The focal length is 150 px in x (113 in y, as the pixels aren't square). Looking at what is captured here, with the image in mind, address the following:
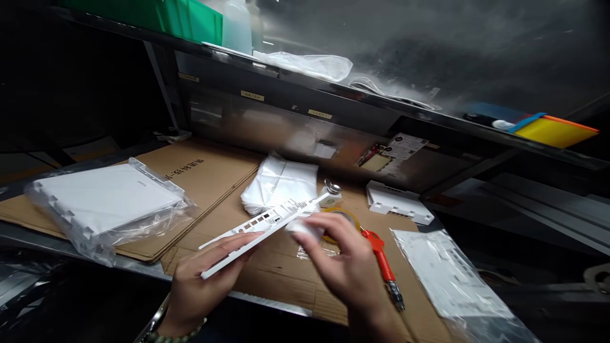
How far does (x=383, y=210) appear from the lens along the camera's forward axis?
0.530m

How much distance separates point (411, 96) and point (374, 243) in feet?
1.729

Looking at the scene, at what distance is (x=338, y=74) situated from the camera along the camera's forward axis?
0.329 metres

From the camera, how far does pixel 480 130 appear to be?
0.352 metres

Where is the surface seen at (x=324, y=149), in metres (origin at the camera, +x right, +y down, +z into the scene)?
(0.081, -0.114, 0.545)

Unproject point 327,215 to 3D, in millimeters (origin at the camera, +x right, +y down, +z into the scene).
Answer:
(33, 74, 196)

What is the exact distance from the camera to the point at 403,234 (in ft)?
1.539

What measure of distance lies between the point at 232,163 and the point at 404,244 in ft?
2.136

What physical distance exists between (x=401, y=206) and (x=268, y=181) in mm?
485

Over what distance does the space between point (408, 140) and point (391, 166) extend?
0.488 ft

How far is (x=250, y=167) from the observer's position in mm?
541

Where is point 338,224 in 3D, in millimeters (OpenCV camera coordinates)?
(42, 81, 175)

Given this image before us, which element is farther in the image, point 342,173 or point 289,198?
point 342,173

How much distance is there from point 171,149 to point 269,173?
386mm

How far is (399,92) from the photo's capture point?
398mm

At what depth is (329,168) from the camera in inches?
24.57

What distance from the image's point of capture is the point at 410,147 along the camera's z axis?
1.597ft

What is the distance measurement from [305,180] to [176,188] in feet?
1.177

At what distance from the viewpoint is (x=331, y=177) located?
0.638 m
